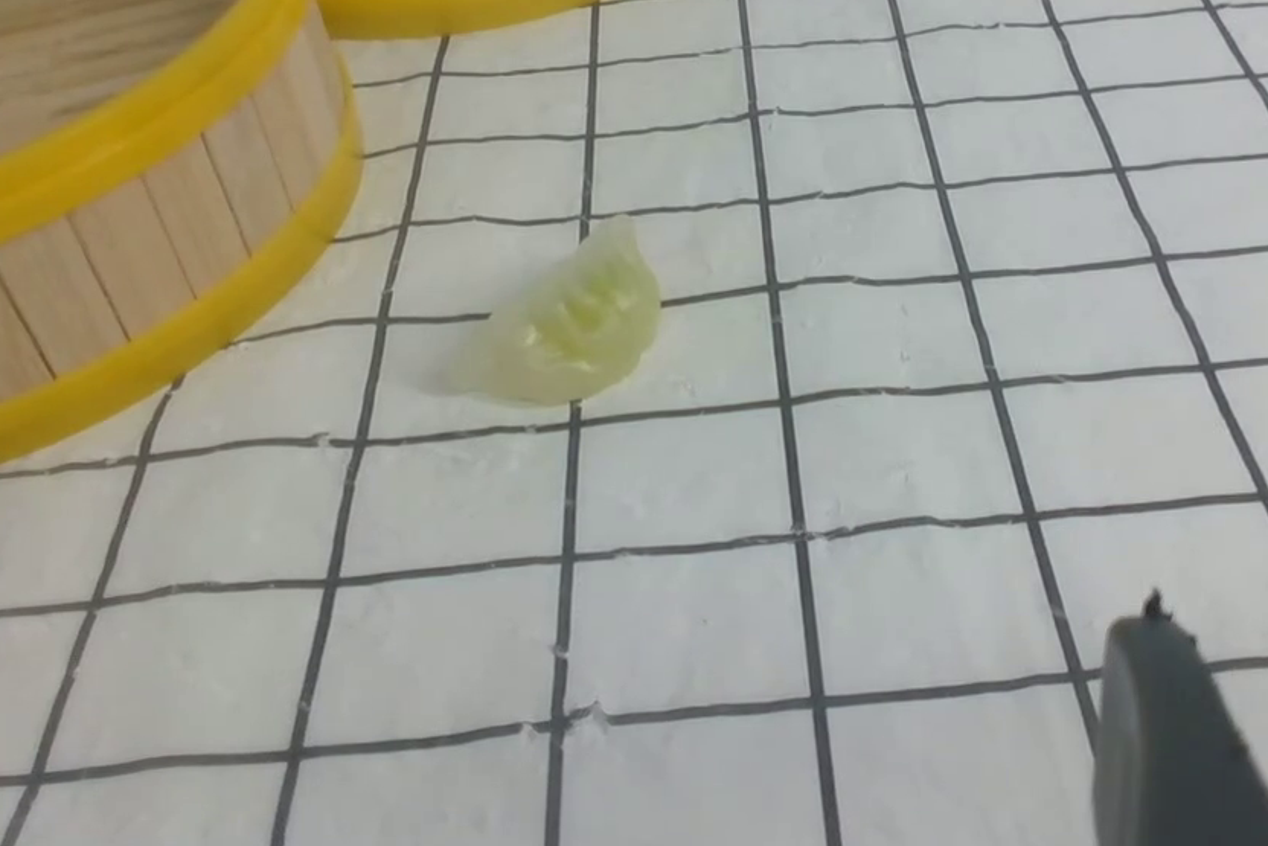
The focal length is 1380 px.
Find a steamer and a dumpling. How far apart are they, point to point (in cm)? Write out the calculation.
Steamer: at (38, 192), depth ≈ 29.2 cm
Dumpling: at (564, 322), depth ≈ 31.8 cm
Offset in the image plane ≈ 11.0 cm
Depth offset = 31.8 − 29.2 = 2.6 cm
Total distance = √(offset in the image plane² + depth offset²) = √(11.0² + 2.6²) = 11.3 cm
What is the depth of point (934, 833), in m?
0.236
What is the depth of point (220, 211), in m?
0.330
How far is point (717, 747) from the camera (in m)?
0.251
